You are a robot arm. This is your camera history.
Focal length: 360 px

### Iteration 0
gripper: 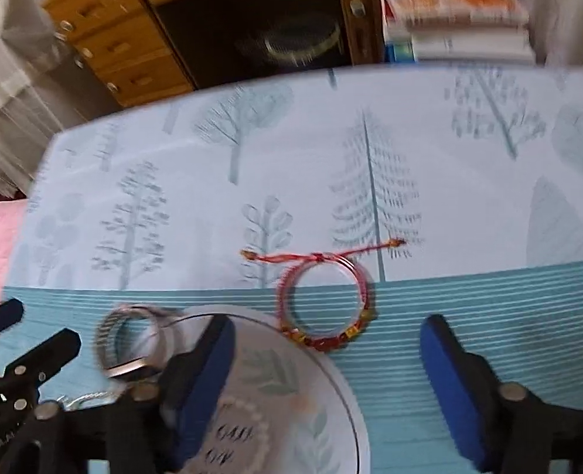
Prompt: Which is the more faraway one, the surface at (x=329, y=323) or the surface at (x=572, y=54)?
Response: The surface at (x=572, y=54).

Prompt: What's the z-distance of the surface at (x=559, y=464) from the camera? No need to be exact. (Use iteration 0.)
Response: Approximately 14 centimetres.


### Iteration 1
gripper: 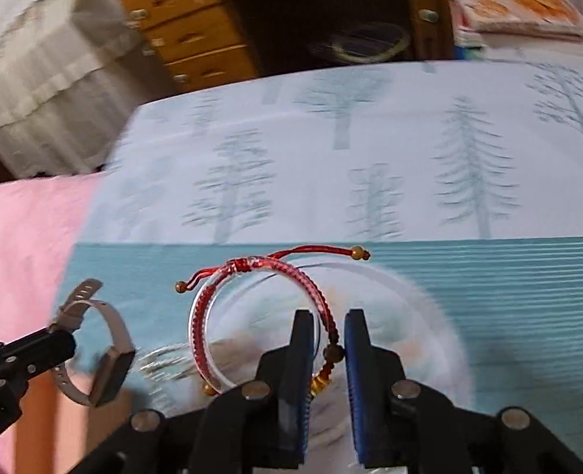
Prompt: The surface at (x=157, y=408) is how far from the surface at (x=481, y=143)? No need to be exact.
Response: Approximately 34 centimetres.

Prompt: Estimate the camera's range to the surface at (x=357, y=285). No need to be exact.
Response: Approximately 24 centimetres.

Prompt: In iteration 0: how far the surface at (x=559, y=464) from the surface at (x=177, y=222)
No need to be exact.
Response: Approximately 34 centimetres.


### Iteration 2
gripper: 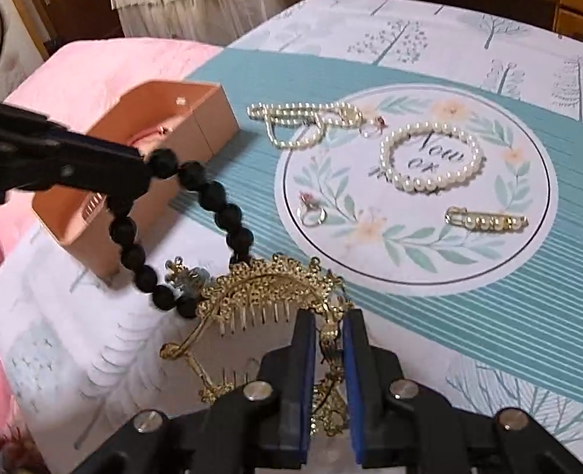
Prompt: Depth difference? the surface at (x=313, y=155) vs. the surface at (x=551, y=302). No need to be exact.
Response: Approximately 11 centimetres.

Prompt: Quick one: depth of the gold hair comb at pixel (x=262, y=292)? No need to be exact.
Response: Approximately 14 centimetres.


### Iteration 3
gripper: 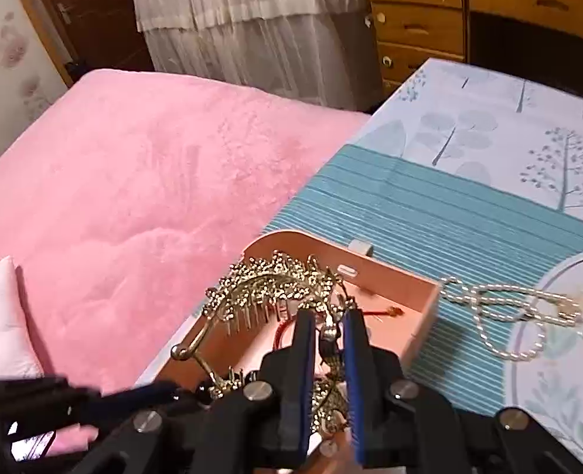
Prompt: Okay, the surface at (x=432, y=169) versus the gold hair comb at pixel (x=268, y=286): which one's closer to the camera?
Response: The gold hair comb at pixel (x=268, y=286).


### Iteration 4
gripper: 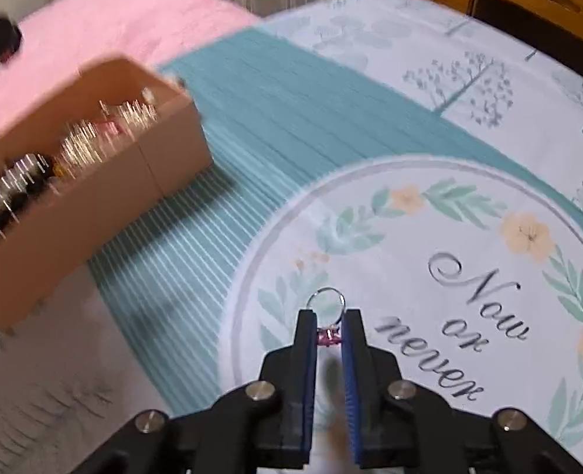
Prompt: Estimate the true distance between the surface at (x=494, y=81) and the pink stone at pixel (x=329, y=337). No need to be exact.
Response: Approximately 25 centimetres.

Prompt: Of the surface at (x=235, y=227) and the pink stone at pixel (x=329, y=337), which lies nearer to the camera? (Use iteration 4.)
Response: The pink stone at pixel (x=329, y=337).


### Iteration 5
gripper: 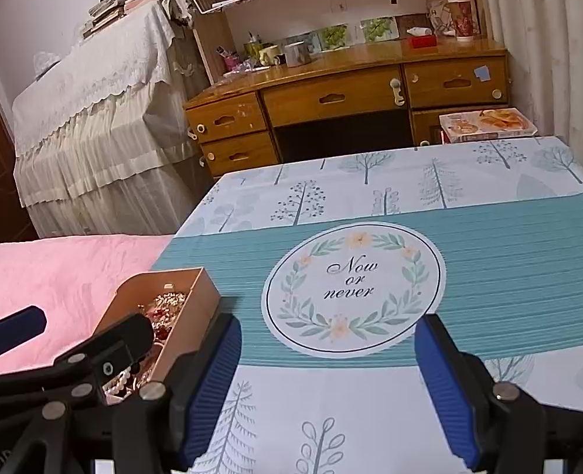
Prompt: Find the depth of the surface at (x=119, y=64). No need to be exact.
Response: Approximately 133 centimetres.

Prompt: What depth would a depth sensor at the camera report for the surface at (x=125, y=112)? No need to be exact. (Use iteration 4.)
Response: Approximately 23 centimetres.

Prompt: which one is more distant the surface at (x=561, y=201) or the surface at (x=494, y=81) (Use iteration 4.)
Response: The surface at (x=494, y=81).

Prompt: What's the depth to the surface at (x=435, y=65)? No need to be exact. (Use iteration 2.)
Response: Approximately 30 centimetres.

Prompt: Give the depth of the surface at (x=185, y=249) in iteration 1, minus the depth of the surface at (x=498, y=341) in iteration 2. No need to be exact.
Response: 16 centimetres.

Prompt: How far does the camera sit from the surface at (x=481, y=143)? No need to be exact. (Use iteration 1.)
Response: Approximately 25 centimetres.

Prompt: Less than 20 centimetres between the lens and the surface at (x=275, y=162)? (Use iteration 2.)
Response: No.

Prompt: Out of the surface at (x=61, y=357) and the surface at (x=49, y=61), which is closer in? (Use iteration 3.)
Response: The surface at (x=61, y=357).

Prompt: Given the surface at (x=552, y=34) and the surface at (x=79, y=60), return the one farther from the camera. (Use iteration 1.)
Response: The surface at (x=79, y=60).

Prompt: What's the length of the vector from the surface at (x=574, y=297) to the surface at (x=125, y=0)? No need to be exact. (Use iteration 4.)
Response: Approximately 125 centimetres.

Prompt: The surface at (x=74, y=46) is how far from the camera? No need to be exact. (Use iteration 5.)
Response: Approximately 160 centimetres.

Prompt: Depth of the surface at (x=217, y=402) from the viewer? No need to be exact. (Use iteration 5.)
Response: Approximately 9 centimetres.

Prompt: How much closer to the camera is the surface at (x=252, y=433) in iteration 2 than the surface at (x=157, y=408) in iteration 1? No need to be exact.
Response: 18 centimetres.

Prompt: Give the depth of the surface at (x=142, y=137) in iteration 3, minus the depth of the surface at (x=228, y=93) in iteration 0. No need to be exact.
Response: 45 centimetres.

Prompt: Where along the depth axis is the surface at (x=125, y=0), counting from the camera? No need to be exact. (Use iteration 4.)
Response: Approximately 85 centimetres.

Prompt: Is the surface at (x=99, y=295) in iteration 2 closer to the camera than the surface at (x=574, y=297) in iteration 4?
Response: No.

